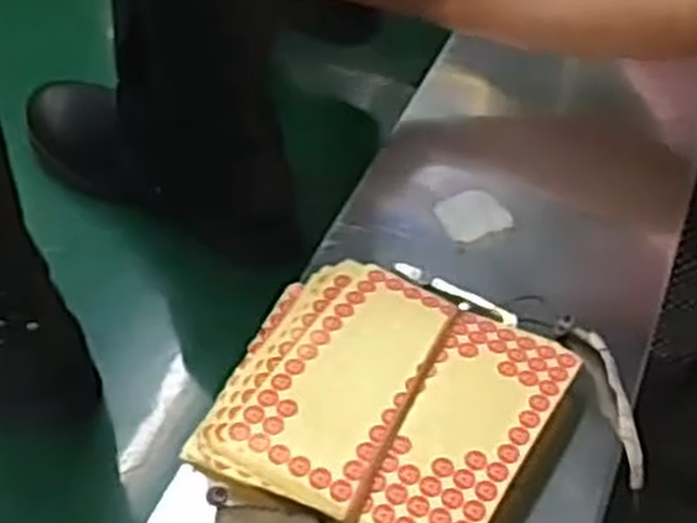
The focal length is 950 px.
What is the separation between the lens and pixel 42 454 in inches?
24.53

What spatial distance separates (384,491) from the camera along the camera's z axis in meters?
0.531

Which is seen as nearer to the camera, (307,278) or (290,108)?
(307,278)

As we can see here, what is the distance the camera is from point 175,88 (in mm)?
614

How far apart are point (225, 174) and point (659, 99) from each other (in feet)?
2.150

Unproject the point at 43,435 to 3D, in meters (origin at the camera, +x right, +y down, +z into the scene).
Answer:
(-0.196, 0.113, 0.621)

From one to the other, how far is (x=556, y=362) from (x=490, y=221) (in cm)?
14.3

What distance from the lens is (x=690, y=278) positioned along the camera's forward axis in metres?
1.014

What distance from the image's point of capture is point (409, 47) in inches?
33.23

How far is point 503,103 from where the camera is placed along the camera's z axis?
1547mm

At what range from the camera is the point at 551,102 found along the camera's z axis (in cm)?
146.4

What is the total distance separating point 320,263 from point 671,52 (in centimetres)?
32.2

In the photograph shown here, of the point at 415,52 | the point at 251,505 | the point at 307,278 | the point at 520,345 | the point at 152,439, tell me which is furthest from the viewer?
the point at 415,52

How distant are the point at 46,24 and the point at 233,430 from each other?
0.497m

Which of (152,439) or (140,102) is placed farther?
(152,439)

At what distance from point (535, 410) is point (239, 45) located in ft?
0.921

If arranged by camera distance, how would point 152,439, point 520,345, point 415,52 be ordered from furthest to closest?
point 415,52 > point 152,439 > point 520,345

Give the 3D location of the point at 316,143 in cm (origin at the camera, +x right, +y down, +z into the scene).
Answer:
(-3.0, -11.3, 92.4)

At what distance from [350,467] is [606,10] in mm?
417

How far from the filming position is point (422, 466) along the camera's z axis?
539mm

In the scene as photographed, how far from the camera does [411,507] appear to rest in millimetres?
525

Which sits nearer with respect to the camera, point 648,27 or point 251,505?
point 251,505

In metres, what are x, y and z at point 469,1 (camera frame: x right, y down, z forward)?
(0.096, -0.204, 0.759)
